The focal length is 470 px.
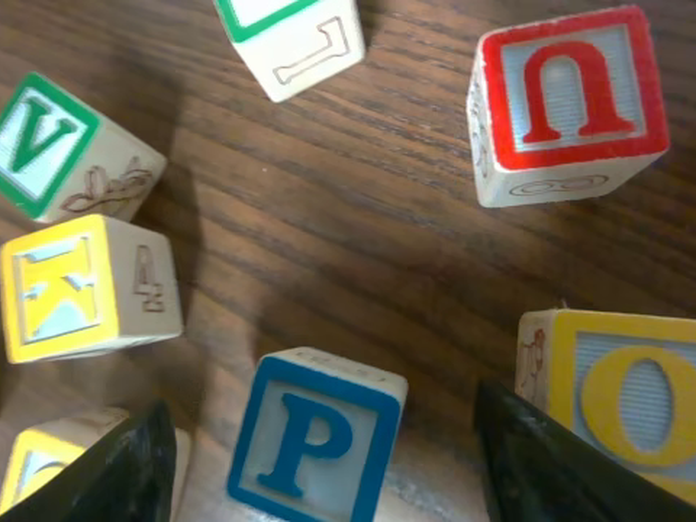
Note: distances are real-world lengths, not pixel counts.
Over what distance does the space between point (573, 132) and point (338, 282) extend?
63 millimetres

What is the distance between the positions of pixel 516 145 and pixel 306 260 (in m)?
0.06

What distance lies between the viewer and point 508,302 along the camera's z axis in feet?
0.39

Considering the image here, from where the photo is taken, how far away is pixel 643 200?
0.380 feet

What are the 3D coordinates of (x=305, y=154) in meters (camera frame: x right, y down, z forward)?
(-0.012, -0.030, 0.131)

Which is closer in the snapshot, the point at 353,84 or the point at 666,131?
the point at 666,131

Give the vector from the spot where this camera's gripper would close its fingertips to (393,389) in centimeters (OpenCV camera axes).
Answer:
(1.7, -0.8, 0.3)

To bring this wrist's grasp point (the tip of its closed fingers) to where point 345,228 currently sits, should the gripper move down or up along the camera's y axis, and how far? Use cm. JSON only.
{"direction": "up", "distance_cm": 4.3}

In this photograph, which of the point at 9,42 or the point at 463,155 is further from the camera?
the point at 9,42

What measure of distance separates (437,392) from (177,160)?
9.8 centimetres

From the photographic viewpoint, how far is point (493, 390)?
8.9 centimetres

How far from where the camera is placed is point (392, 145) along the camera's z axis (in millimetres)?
127

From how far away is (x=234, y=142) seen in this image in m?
0.14

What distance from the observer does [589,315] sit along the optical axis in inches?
3.40

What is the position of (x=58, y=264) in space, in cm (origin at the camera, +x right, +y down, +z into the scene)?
(-6.8, 0.1, 10.5)

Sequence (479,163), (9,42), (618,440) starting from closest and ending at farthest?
(618,440) < (479,163) < (9,42)

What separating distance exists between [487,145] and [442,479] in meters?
0.08

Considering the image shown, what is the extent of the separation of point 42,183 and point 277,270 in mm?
62

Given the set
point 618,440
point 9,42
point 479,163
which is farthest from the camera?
point 9,42

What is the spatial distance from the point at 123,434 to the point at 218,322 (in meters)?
0.06

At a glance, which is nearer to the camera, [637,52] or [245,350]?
[637,52]

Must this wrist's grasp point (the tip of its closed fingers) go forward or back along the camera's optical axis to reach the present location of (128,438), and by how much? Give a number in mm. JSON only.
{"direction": "back", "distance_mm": 21}

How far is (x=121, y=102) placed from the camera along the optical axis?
144 millimetres

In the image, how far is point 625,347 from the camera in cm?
8.5

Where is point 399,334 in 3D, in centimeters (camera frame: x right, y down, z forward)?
(1.3, 1.8, 12.1)

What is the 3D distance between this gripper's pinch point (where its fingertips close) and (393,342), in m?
0.04

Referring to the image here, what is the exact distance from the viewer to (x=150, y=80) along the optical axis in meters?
0.14
